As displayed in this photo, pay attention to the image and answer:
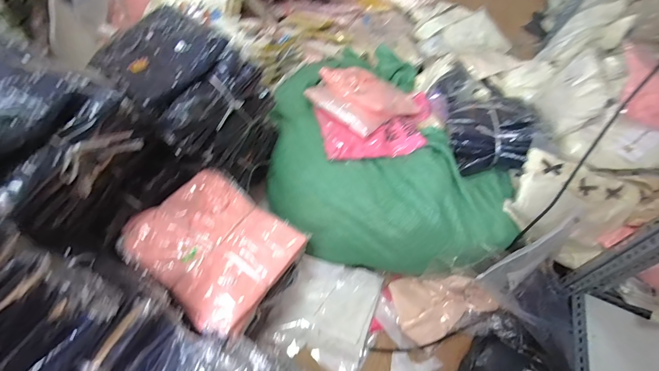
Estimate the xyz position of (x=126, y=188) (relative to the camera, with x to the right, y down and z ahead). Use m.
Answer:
(-0.400, 0.006, 0.629)

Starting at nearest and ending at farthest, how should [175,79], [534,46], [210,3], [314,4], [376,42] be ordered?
[175,79], [210,3], [376,42], [314,4], [534,46]

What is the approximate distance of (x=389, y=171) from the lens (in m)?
0.770

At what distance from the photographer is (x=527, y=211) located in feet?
2.374

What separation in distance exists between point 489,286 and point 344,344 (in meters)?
0.331

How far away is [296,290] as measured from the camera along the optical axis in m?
0.738

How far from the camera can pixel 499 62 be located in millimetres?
1075

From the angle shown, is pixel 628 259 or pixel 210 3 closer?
pixel 628 259

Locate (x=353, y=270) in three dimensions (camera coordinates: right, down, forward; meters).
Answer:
(0.059, 0.206, 0.779)

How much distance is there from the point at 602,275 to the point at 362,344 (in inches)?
21.07

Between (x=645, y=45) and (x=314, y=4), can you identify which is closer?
(x=645, y=45)

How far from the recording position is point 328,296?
75.4cm

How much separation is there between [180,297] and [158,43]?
0.477 metres

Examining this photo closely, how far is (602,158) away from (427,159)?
1.351 feet

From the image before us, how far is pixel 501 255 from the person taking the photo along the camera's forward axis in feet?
2.206

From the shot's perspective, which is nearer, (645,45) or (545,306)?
(545,306)

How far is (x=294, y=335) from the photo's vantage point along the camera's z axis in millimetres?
695

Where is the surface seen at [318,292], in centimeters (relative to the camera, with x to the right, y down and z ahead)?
(-2.6, 25.2, 75.2)

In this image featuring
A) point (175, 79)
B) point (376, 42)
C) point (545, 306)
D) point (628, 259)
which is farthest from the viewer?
point (376, 42)

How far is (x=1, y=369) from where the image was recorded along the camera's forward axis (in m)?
0.291

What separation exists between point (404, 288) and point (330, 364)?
9.53 inches

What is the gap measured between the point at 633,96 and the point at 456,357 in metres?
0.757

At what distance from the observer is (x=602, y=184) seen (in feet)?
2.405
